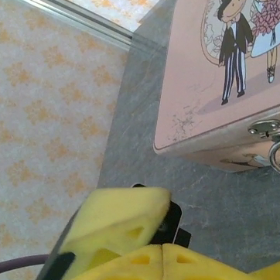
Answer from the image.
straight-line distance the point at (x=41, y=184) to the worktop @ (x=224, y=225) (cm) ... 51.5
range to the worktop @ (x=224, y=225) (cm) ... 28.5
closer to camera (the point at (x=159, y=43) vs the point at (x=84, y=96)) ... point at (x=159, y=43)
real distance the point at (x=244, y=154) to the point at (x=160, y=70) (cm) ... 33.2
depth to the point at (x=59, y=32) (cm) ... 75.7
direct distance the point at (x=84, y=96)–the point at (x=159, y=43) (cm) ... 27.4
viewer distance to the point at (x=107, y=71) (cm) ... 79.9
